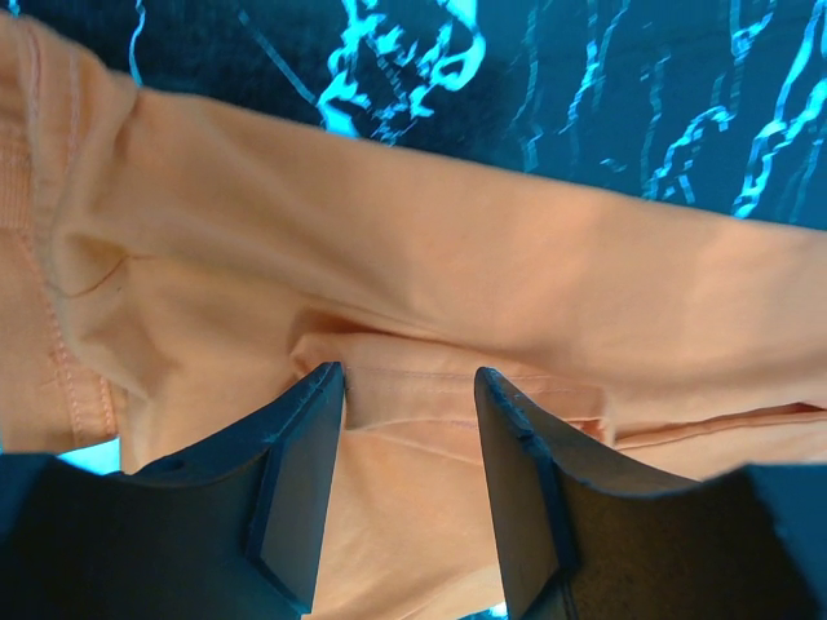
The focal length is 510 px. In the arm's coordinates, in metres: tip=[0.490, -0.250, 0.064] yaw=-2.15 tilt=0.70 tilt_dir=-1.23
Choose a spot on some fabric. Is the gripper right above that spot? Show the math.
Fabric: pixel (202, 251)
Spot straight below the gripper: (368, 343)
Error right in the image ≈ -0.051 m
Error up in the image ≈ 0.037 m
Image right, in the arm's axes = (cos(yaw), sin(yaw)) = (cos(-2.15), sin(-2.15)) = (-0.547, -0.837)
Image up, in the arm's axes = (-sin(yaw), cos(yaw)) = (0.837, -0.547)
Move = error right × image right + error up × image up = -0.051 × (-0.547, -0.837) + 0.037 × (0.837, -0.547) = (0.059, 0.022) m
Target = tip + move = (0.490, -0.250) + (0.059, 0.022) = (0.549, -0.228) m
Distance to move = √(0.059² + 0.022²) = 0.063 m
Lined up (within 0.02 m)? 0.063 ≥ 0.02, so no
